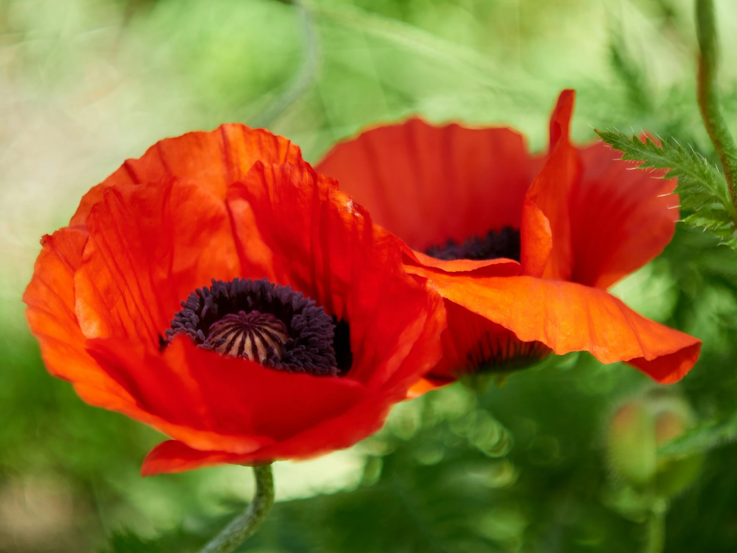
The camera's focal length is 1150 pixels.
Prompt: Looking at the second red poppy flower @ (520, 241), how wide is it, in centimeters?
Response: 12.4 cm

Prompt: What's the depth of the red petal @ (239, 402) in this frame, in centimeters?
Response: 27.4 cm

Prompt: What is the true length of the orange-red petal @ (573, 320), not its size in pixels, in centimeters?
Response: 7.7 cm

